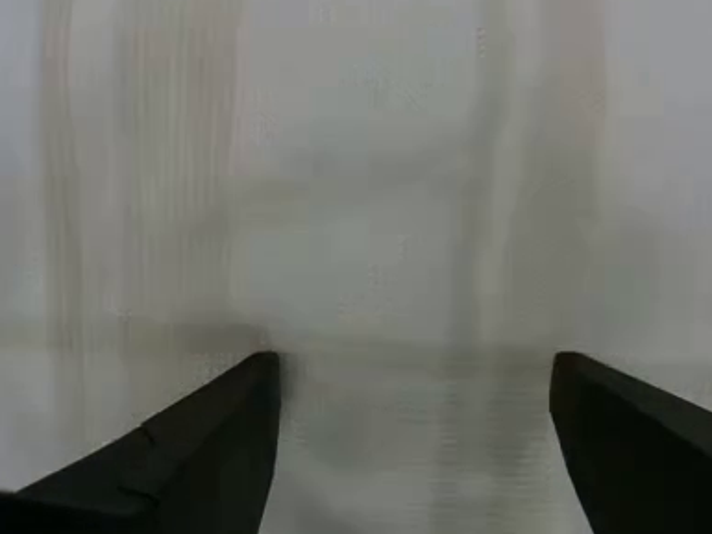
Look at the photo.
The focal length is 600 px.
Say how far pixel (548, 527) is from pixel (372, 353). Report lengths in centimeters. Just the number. 5.4
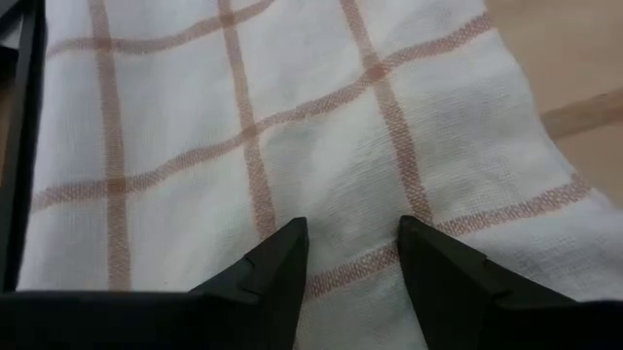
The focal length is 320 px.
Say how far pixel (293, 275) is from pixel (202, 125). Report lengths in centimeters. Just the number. 7.6
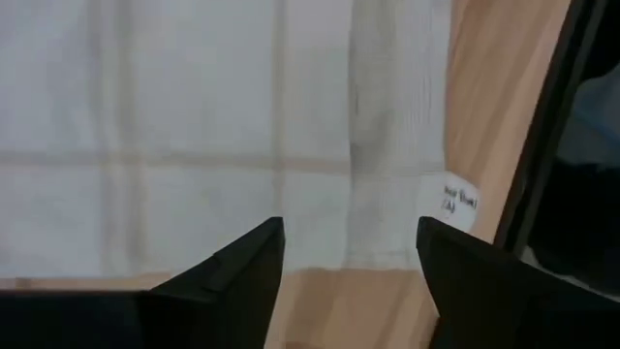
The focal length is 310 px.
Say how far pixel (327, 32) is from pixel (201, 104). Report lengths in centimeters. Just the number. 6.9
